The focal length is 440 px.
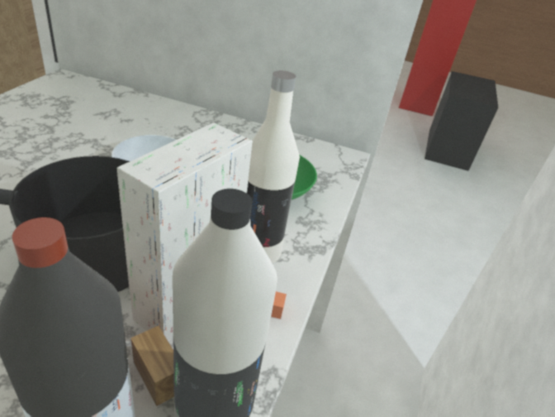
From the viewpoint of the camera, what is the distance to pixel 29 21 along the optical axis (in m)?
1.372

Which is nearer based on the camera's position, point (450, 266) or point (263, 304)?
point (263, 304)

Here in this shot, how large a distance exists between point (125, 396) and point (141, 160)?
230 millimetres

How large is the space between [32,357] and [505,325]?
0.846 m

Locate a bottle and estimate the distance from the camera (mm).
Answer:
[221, 313], 336 mm

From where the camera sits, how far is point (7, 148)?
2.880 feet

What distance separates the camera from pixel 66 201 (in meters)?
0.713

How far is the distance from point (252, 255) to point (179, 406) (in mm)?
214

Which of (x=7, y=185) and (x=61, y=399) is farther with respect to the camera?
(x=7, y=185)

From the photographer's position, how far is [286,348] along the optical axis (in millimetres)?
597

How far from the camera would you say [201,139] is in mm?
514

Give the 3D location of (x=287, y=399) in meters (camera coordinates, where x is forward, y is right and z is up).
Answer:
(1.274, 0.028, -0.544)

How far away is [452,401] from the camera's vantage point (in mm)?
1037

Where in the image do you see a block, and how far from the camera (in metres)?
[154, 363], 0.496 metres

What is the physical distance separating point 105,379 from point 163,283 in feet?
0.598

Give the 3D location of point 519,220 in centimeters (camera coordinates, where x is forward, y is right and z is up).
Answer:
(99.3, 51.9, -2.6)

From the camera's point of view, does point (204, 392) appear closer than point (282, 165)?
Yes

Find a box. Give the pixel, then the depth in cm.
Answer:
[173, 211], 45.8 cm

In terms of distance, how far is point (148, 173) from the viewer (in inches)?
17.57

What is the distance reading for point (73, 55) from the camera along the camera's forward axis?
119.0 centimetres
